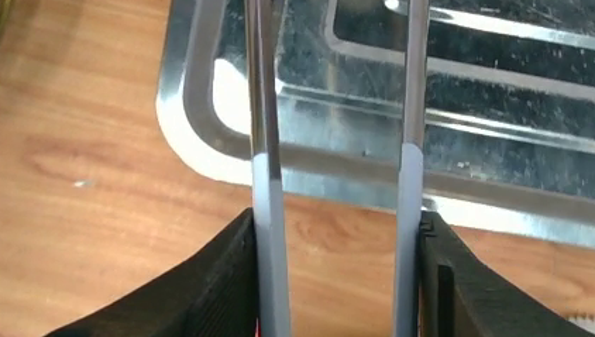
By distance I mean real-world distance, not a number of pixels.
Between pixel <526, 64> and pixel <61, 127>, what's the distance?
0.209 m
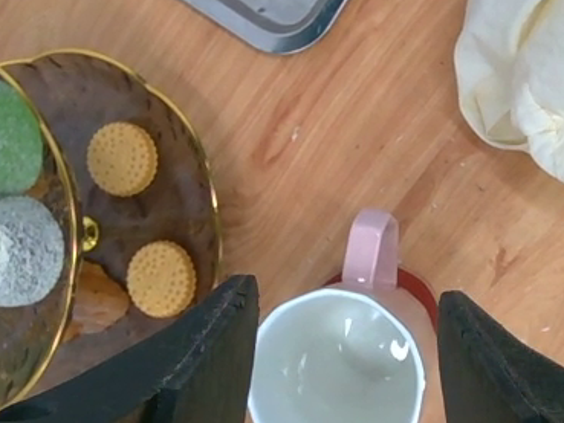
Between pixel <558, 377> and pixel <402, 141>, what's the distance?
0.315 m
